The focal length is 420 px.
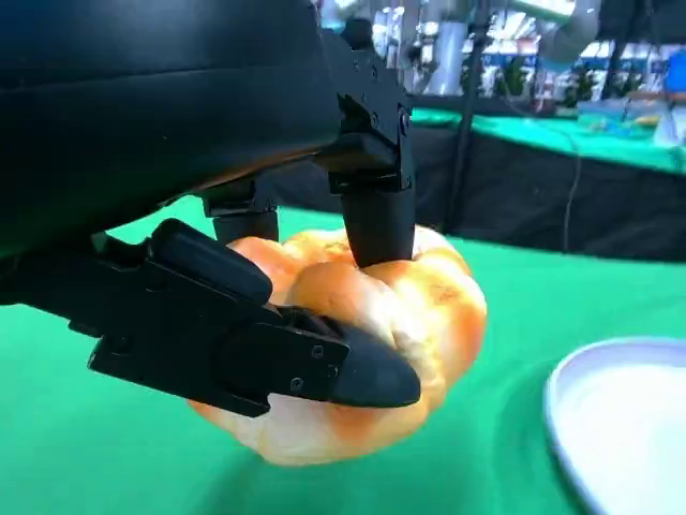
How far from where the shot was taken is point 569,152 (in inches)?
32.32

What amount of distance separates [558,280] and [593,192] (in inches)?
21.33

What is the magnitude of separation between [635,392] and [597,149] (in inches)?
27.88

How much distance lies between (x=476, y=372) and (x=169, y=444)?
0.183 metres

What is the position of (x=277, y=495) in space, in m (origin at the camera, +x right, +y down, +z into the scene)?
(-0.032, 0.104, 0.185)

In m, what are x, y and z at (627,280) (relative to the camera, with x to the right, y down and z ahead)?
(0.276, 0.021, 0.414)

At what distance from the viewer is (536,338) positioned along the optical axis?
0.311 meters

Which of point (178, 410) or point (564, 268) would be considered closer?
point (178, 410)

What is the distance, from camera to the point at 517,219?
2.945 ft

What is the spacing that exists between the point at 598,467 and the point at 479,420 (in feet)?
0.191

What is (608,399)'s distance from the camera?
0.242m

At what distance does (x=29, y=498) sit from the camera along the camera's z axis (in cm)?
18.0

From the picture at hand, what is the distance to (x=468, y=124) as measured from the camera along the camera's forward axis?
860 millimetres

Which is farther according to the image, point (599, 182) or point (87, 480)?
point (599, 182)

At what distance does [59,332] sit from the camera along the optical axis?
29.6 centimetres

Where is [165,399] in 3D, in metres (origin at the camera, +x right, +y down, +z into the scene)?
(-0.104, 0.080, 0.238)

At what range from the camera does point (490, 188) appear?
2.901 ft

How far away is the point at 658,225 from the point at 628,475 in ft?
2.740

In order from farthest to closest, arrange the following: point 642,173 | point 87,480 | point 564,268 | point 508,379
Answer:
point 642,173
point 564,268
point 508,379
point 87,480

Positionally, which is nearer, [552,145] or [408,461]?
[408,461]

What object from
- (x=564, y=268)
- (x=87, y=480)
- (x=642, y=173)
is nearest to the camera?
(x=87, y=480)

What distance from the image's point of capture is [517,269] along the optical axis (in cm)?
43.0

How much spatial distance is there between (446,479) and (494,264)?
284 mm
